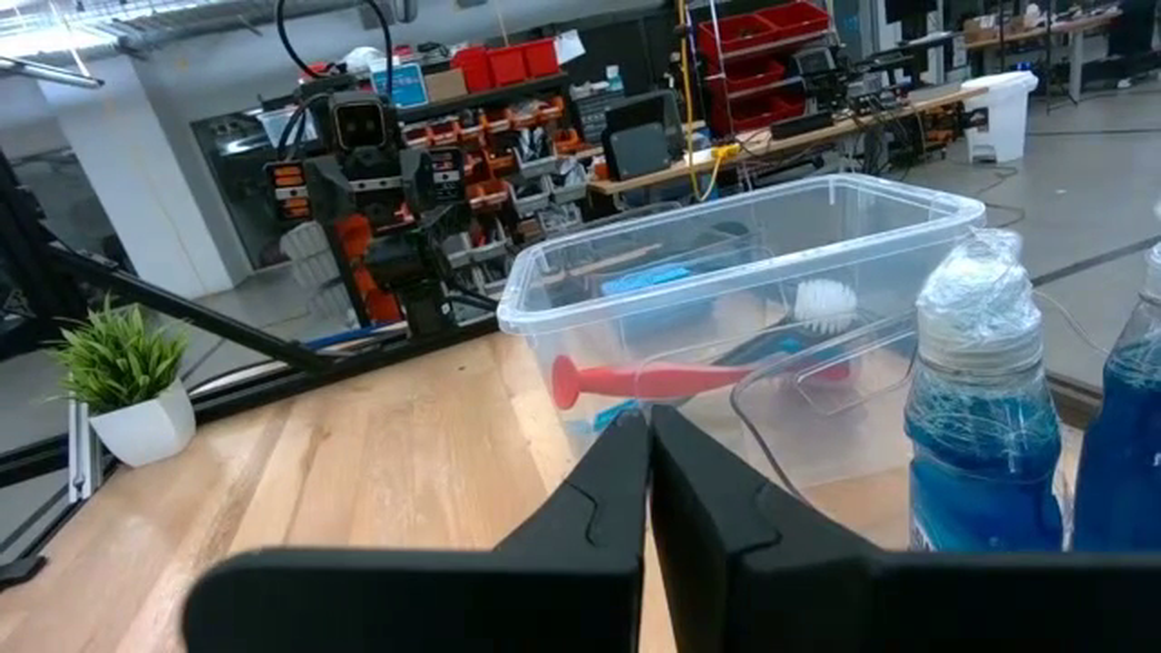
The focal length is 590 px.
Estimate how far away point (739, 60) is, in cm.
477.3
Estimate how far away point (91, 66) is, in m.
4.480
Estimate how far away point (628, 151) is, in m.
2.352
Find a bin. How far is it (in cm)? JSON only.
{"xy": [998, 142], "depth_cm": 386.8}
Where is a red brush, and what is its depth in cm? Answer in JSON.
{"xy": [666, 380], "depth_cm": 33.4}
